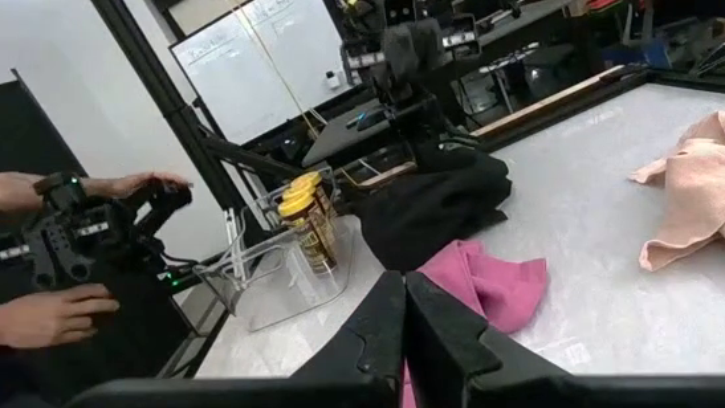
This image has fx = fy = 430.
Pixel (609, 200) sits 0.44 m from the camera.
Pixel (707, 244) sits 0.32 m from the camera.
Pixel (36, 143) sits 2.05 m from the camera.
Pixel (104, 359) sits 2.05 m from the camera.
